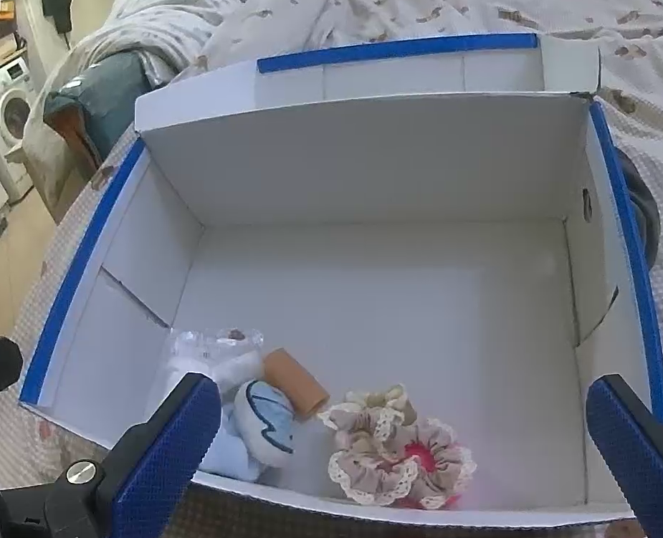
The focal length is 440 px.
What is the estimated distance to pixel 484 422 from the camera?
25.2cm

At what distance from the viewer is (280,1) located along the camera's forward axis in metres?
0.936

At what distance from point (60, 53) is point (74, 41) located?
0.563 ft

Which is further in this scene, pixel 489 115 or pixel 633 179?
pixel 633 179

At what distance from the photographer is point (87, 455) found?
297 millimetres

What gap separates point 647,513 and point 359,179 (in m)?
0.290

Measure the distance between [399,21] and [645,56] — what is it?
0.612 m

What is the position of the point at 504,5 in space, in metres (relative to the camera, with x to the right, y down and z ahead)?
(0.417, -0.677, 0.914)

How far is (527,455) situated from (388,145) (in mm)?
221

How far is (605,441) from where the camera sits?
8.2 cm

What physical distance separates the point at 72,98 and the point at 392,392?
571 mm

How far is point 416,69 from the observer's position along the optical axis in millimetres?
452

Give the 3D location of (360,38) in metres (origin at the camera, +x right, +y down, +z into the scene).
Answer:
(0.054, -0.568, 0.984)

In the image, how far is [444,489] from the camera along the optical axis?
198mm

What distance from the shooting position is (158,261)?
35.4cm

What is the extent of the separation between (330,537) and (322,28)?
1.080m

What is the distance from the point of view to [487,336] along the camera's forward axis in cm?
28.3

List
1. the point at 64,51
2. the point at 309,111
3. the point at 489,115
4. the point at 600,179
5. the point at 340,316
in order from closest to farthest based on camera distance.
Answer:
the point at 600,179, the point at 489,115, the point at 309,111, the point at 340,316, the point at 64,51

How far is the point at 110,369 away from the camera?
0.294 m

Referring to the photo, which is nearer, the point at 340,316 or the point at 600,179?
the point at 600,179

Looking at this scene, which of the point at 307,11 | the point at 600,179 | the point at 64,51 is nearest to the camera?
the point at 600,179

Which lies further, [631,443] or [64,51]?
[64,51]

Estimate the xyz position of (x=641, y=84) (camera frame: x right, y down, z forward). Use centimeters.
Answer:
(48.9, -30.1, 53.5)
